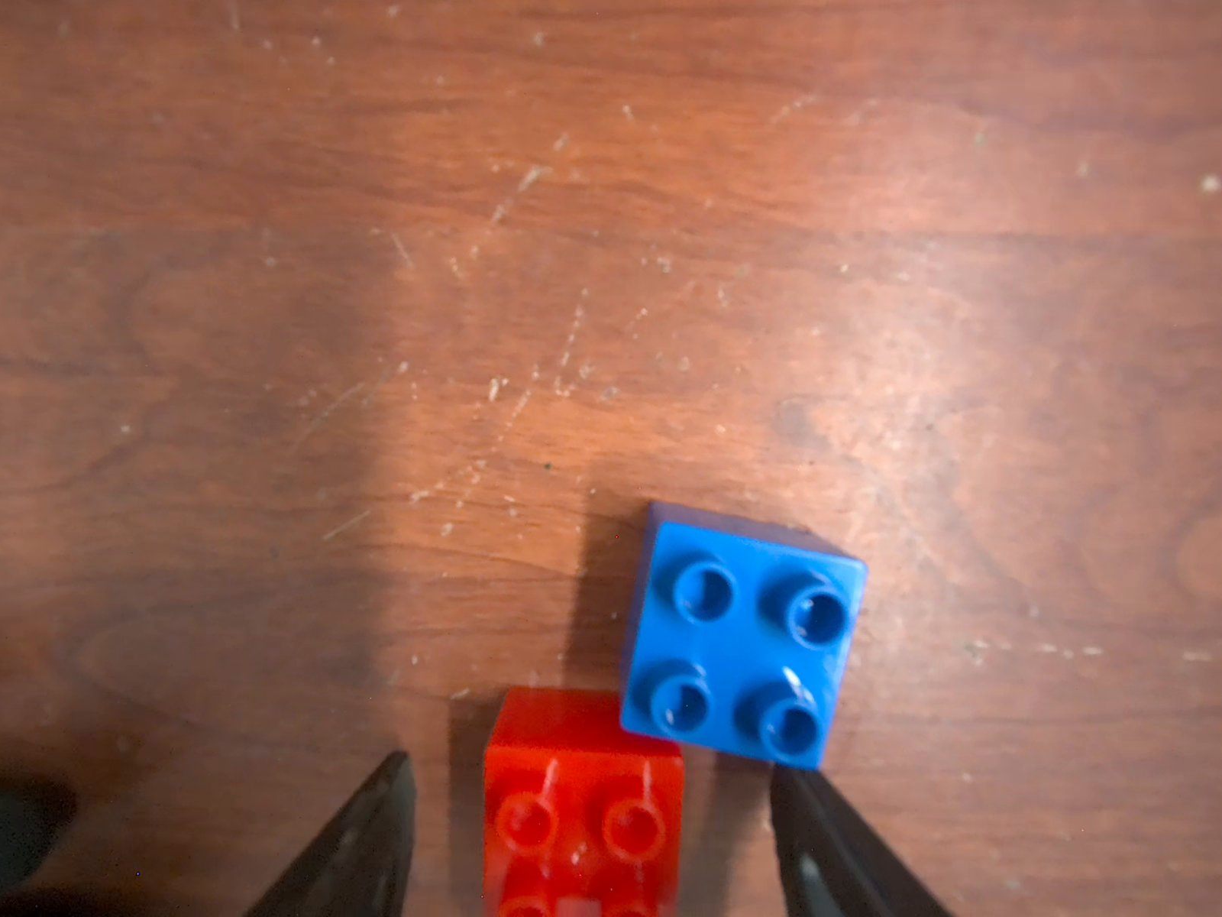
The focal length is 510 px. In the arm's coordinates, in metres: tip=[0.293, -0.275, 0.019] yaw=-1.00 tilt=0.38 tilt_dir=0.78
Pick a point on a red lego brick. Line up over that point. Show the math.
Red lego brick: pixel (586, 785)
Going straight down, the gripper lands at: (599, 759)
Offset right in the picture ~ -0.001 m
Offset up in the picture ~ 0.003 m
Picture right, in the arm's axes = (cos(yaw), sin(yaw)) = (cos(-1.00), sin(-1.00)) = (0.540, -0.841)
Picture up, in the arm's axes = (-sin(yaw), cos(yaw)) = (0.841, 0.540)
Move = offset right * picture right + offset up * picture up = -0.001 * (0.540, -0.841) + 0.003 * (0.841, 0.540) = (0.002, 0.002) m
Goal = tip + move = (0.293, -0.275) + (0.002, 0.002) = (0.295, -0.273) m
Length of the move = sqrt(0.002**2 + 0.002**2) = 0.003 m
Lined up before the move (within 0.02 m)? 0.003 < 0.02, so yes
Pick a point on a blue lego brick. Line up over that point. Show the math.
Blue lego brick: pixel (749, 594)
Going straight down, the gripper lands at: (599, 759)
Offset right in the picture ~ 0.024 m
Offset up in the picture ~ 0.033 m
Picture right, in the arm's axes = (cos(yaw), sin(yaw)) = (cos(-1.00), sin(-1.00)) = (0.540, -0.841)
Picture up, in the arm's axes = (-sin(yaw), cos(yaw)) = (0.841, 0.540)
Move = offset right * picture right + offset up * picture up = 0.024 * (0.540, -0.841) + 0.033 * (0.841, 0.540) = (0.041, -0.002) m
Goal = tip + move = (0.293, -0.275) + (0.041, -0.002) = (0.334, -0.277) m
Length of the move = sqrt(0.041**2 + (-0.002)**2) = 0.041 m
Lined up before the move (within 0.02 m)? 0.041 >= 0.02, so no
